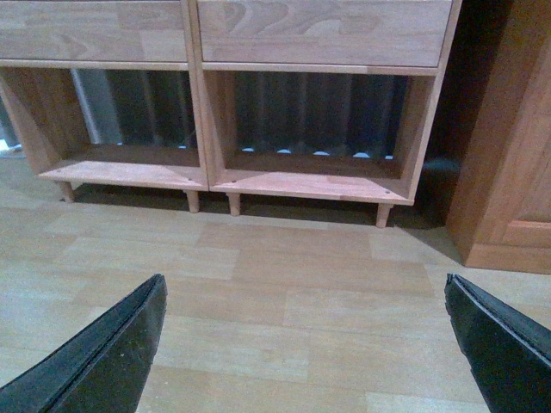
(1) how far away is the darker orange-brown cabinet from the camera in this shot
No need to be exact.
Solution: 763 mm.
